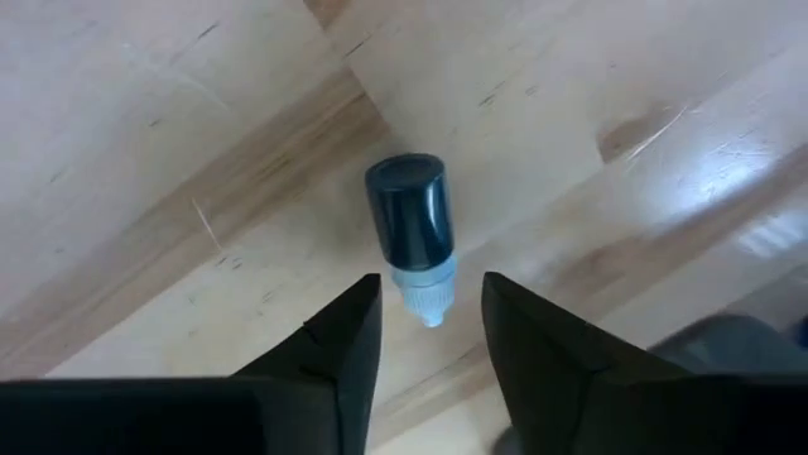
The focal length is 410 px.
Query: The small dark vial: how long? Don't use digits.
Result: five centimetres
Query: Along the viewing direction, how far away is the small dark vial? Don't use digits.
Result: nine centimetres
